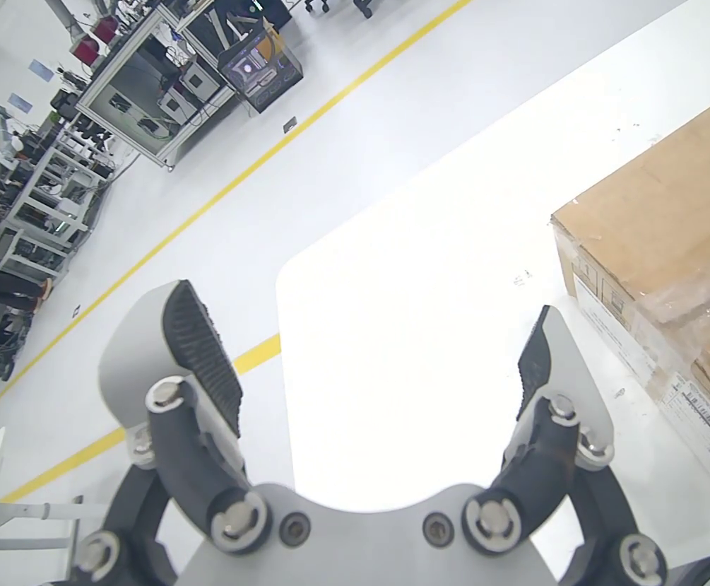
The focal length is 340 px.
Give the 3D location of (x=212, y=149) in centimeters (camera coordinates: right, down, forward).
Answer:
(-120.6, -121.1, 285.4)

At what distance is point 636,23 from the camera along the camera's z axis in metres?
1.15

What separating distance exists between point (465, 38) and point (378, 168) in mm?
859

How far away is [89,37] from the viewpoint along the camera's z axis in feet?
8.74

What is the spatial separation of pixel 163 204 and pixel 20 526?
245.0cm

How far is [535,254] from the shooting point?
42.2 centimetres

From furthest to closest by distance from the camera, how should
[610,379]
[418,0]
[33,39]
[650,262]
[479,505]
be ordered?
[33,39] → [418,0] → [610,379] → [650,262] → [479,505]

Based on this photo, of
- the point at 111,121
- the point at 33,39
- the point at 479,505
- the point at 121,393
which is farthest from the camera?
the point at 33,39

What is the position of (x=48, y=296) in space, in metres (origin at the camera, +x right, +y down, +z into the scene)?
(-3.472, 0.040, 3.780)

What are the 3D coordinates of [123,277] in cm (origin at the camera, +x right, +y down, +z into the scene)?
(-188.8, -12.6, 276.4)

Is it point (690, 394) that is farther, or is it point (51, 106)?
point (51, 106)

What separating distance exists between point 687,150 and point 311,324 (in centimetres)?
51.5

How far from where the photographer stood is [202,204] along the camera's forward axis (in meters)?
2.50

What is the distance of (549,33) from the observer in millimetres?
1369

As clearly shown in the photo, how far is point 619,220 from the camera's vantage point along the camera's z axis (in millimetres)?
232

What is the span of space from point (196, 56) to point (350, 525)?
351.6 centimetres

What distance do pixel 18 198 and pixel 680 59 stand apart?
5186 mm

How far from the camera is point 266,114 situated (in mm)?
2568

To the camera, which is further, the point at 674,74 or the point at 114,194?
the point at 114,194

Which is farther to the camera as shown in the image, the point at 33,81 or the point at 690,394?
the point at 33,81

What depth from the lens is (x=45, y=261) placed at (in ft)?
12.61

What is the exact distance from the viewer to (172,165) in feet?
10.51

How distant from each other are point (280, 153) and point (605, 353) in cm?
221.6
